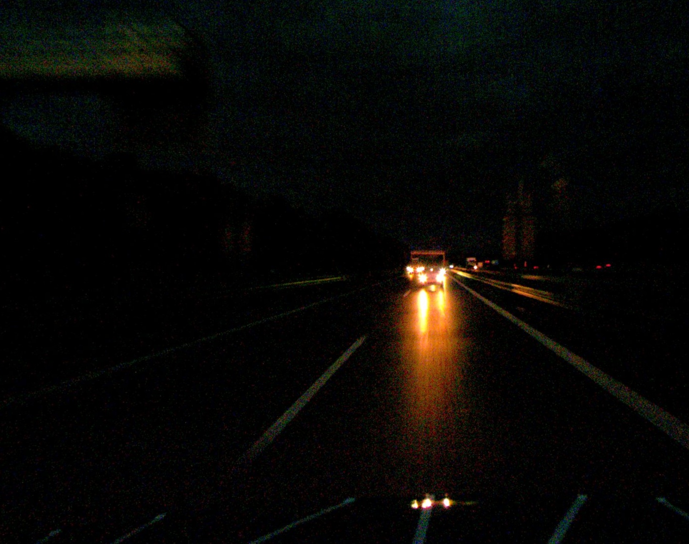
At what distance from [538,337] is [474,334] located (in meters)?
1.52

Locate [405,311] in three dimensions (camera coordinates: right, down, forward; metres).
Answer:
(2.13, 1.43, 15.94)

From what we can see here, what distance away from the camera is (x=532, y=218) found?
23356mm

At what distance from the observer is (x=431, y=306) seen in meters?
17.6

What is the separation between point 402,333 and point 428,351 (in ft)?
7.78

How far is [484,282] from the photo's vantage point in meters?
26.2

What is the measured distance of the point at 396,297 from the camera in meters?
22.8

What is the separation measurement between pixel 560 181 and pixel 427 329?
618cm

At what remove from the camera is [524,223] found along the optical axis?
76.8ft

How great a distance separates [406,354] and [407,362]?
0.71m

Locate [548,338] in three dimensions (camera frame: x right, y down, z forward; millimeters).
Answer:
(4353, 1440, 9130)

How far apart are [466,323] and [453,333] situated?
1806 millimetres

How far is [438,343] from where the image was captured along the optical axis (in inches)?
363

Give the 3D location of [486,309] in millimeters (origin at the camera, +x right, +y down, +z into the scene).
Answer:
(4941, 1342, 15200)

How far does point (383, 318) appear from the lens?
1429 centimetres

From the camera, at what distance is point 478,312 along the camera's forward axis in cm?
1440

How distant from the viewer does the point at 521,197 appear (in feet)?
75.7

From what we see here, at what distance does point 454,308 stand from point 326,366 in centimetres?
958
